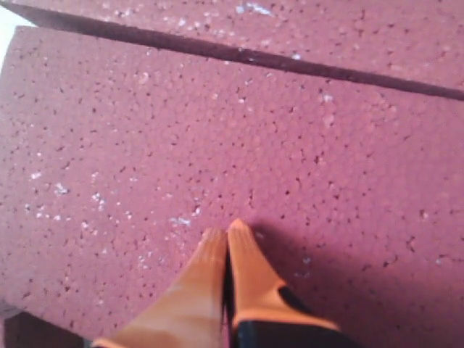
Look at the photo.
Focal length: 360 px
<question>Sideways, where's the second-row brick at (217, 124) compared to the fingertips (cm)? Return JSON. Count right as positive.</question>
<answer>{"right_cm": -0.4}</answer>
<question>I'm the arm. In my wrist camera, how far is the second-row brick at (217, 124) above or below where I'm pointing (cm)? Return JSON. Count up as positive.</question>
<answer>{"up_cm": 3.8}</answer>
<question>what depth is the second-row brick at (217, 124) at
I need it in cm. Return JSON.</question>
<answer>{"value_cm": 13.2}</answer>
